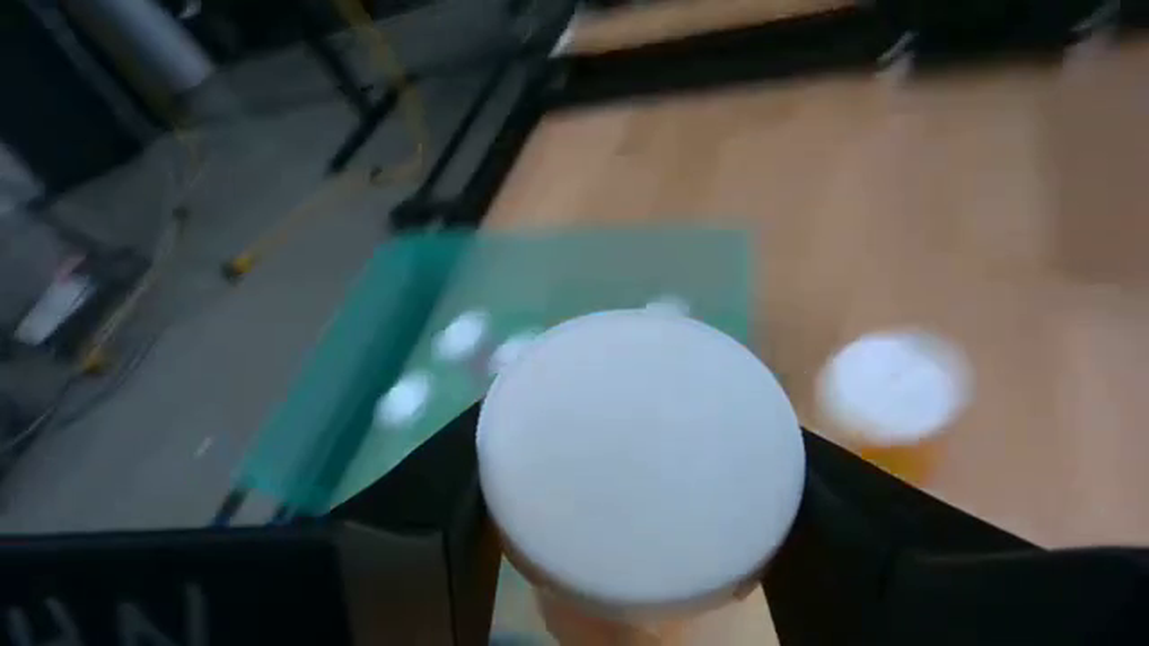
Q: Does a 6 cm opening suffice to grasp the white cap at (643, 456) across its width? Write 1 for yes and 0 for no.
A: 1
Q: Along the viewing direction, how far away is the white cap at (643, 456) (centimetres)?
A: It's roughly 7.4 cm from the lens.
